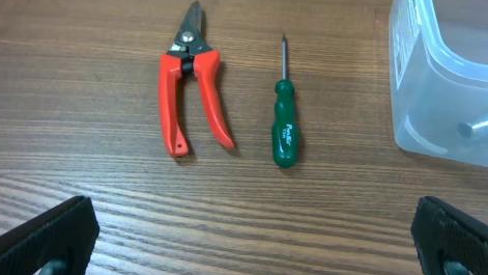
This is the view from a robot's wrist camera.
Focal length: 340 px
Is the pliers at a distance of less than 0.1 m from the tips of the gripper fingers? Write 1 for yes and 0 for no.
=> 0
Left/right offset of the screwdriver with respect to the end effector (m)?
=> right: 0.020 m
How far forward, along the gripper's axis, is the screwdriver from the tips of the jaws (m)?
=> 0.129 m
